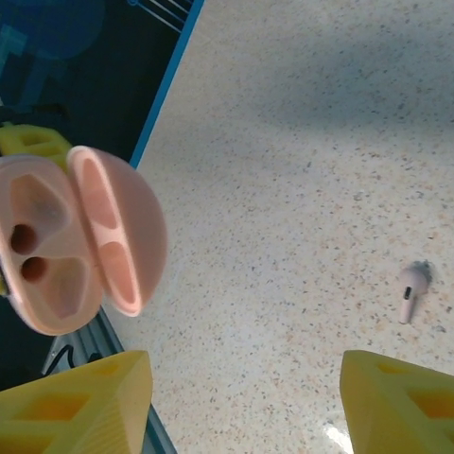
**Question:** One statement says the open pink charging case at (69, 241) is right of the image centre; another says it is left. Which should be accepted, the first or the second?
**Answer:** the second

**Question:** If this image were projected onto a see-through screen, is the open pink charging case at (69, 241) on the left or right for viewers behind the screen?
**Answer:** right

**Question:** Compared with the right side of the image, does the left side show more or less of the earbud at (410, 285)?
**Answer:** less

